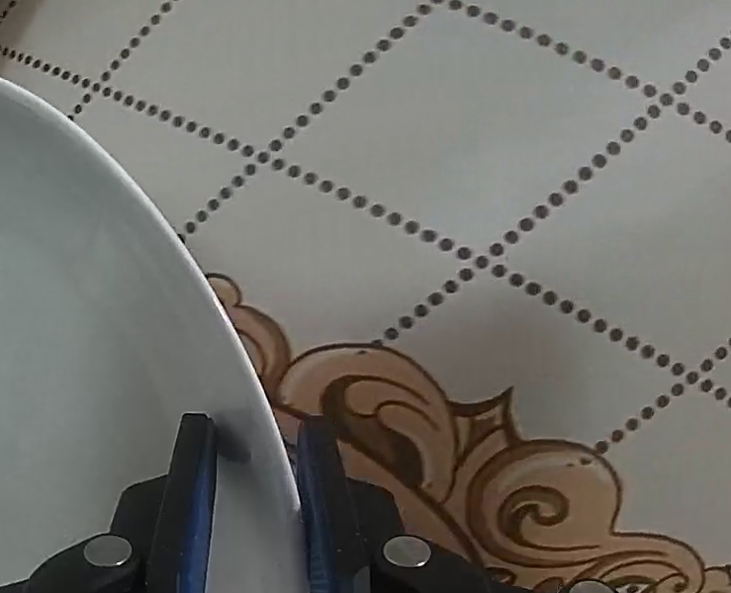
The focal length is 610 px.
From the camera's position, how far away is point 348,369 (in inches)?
6.21

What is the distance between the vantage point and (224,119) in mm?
158

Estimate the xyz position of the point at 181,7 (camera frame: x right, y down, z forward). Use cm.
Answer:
(-5.1, -8.4, 15.7)

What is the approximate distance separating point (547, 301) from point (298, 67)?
0.086m

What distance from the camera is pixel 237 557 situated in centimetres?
11.4

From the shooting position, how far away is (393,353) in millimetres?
154

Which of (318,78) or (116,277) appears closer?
(116,277)

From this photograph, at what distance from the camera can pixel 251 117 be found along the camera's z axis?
15.6 centimetres

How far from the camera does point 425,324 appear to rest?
0.152 metres

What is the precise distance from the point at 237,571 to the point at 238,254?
0.083 m

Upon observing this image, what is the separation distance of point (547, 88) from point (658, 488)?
10.4 centimetres

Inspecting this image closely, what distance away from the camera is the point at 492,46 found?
0.139 m

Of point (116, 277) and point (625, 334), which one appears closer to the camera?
point (116, 277)

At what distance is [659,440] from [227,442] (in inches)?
4.19

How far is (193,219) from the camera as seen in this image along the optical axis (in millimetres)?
164

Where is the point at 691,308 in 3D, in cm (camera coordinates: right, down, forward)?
(8.1, 0.4, 13.5)

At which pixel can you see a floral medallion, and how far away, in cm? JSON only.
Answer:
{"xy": [504, 466], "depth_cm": 15.1}
